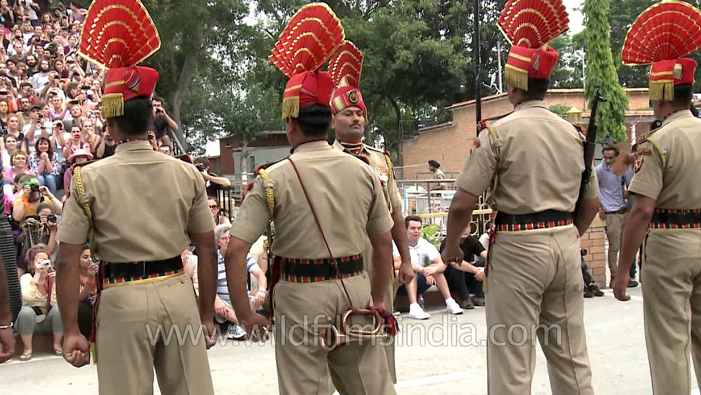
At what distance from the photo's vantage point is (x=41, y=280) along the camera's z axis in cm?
733

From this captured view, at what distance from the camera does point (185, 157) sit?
4.08 meters

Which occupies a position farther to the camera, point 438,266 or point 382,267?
point 438,266

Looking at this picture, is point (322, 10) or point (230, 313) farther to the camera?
point (230, 313)

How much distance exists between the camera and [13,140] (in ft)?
35.5

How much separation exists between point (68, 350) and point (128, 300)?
37 centimetres

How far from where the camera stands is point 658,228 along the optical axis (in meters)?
4.43

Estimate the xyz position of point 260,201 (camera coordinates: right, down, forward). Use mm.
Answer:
(-433, 18, 3570)

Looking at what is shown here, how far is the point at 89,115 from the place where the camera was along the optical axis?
13235 millimetres

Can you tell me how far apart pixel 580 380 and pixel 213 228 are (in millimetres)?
2107

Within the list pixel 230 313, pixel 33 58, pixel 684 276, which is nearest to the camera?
pixel 684 276

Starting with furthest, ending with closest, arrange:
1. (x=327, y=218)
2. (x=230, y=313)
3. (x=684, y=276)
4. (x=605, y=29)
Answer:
(x=605, y=29)
(x=230, y=313)
(x=684, y=276)
(x=327, y=218)

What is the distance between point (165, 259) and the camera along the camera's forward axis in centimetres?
353

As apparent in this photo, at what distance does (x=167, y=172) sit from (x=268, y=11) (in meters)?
26.6

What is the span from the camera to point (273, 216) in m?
3.61

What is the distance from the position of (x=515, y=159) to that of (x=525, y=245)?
462 millimetres

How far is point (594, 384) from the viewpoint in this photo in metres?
5.72

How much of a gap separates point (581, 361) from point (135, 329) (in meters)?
2.32

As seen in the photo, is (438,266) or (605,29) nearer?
(438,266)

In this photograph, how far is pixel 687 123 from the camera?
4.40 m

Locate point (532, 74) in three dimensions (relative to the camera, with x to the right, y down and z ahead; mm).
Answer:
(992, -667, 4044)

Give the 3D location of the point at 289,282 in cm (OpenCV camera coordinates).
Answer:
(-30, 42, 364)

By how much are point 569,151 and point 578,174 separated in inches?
6.2
